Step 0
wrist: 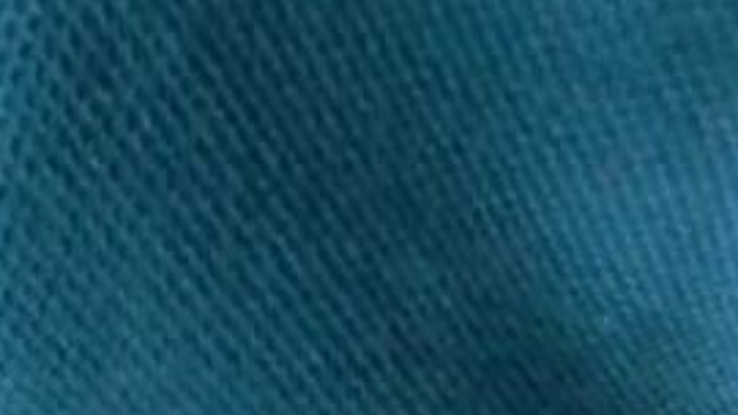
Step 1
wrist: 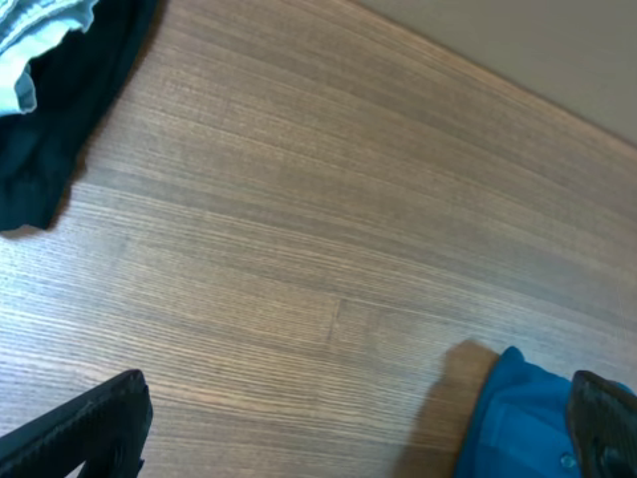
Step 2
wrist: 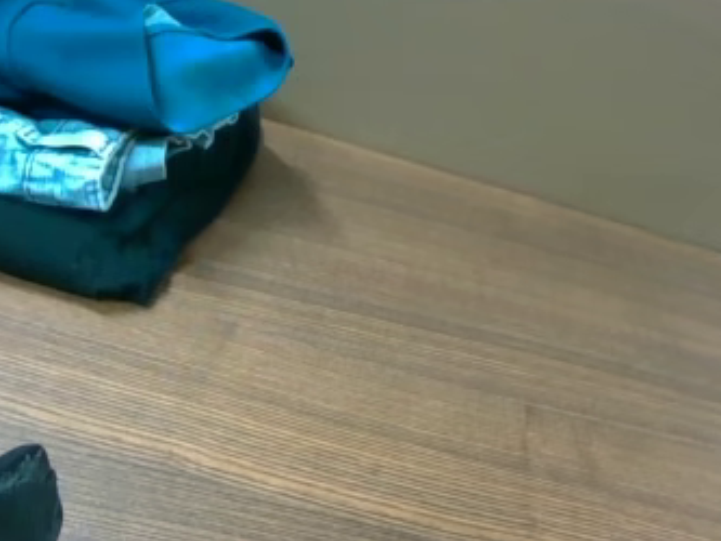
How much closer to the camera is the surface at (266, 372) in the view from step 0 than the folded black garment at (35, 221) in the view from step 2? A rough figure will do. 31 centimetres.
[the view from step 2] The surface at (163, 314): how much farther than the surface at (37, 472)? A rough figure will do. 28 centimetres.
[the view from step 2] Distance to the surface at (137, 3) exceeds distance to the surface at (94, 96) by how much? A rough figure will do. 6 centimetres.
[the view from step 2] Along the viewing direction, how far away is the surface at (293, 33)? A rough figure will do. 58 centimetres.
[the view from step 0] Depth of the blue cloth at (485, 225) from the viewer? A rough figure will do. 7 centimetres.
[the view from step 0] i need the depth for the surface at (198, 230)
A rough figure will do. 6 centimetres.
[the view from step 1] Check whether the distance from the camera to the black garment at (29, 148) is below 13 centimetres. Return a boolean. False
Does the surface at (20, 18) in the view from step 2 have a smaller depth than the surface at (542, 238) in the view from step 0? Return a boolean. False
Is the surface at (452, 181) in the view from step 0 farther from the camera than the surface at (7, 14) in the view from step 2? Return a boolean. False
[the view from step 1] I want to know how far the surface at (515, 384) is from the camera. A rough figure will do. 36 centimetres.
